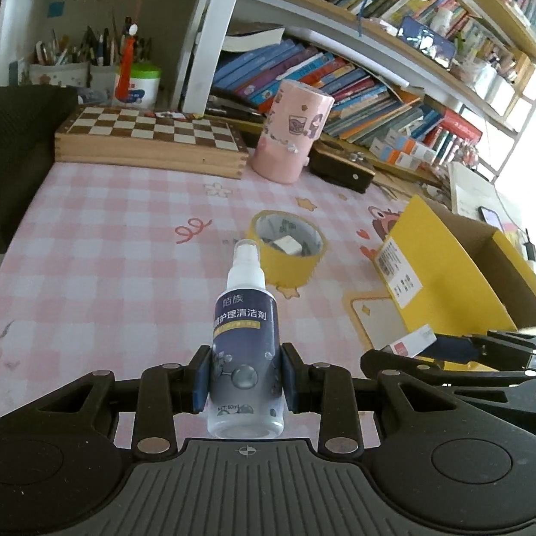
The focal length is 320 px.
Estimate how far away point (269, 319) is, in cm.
14.6
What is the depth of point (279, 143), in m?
0.473
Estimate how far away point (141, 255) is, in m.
0.312
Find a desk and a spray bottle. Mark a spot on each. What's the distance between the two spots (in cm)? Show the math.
Desk: at (110, 243), depth ≈ 31.0 cm
Spray bottle: at (245, 343), depth ≈ 13.3 cm
Difference across the image ≈ 15.5 cm
Depth difference = 31.0 - 13.3 = 17.7 cm
Total distance = sqrt(difference across the image^2 + depth difference^2) = sqrt(15.5^2 + 17.7^2) = 23.5 cm
